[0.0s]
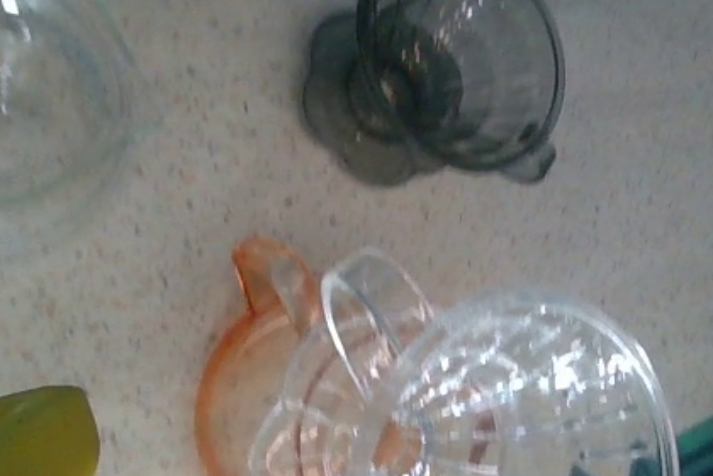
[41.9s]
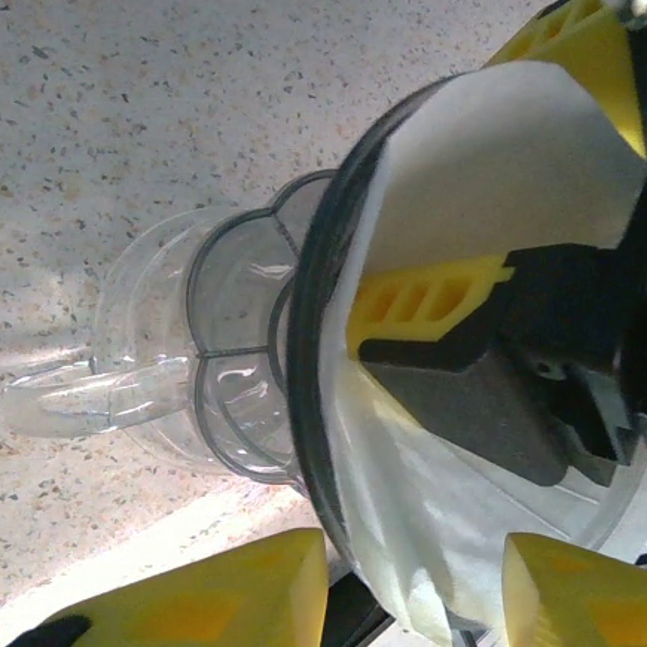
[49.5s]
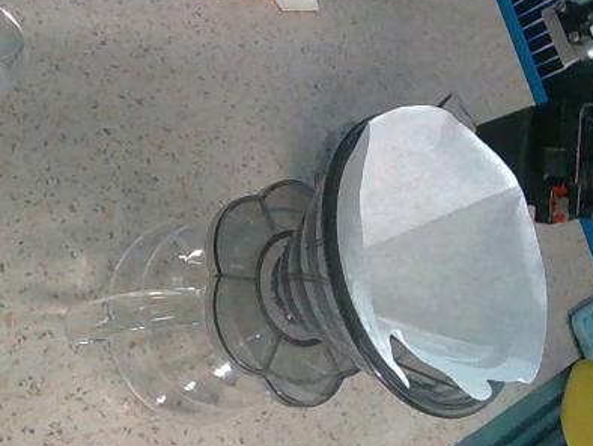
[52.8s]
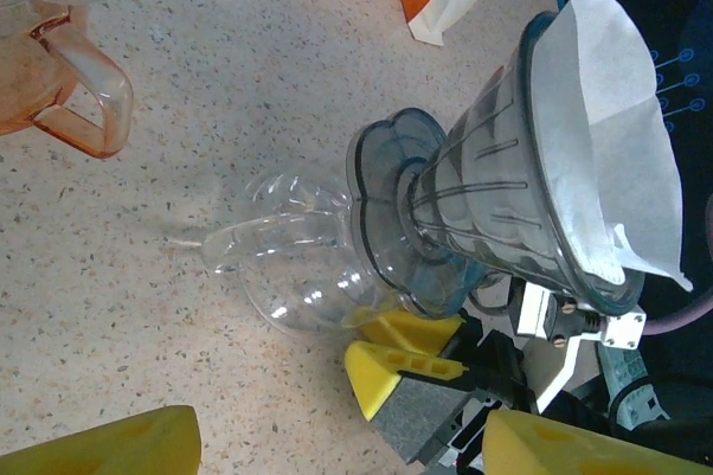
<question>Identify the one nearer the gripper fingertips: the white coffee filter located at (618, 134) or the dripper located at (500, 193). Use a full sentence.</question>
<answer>Between the dripper located at (500, 193) and the white coffee filter located at (618, 134), the end-of-arm tool is nearest to the dripper.</answer>
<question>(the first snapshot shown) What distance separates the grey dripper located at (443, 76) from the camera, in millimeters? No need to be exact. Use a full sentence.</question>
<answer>The distance between the lens and the grey dripper located at (443, 76) is 337 millimetres.</answer>
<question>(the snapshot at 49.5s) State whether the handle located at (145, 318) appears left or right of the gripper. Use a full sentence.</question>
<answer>To line up with the handle located at (145, 318), the gripper must shift left.</answer>
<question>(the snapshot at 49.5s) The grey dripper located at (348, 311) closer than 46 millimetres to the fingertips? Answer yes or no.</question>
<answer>no</answer>
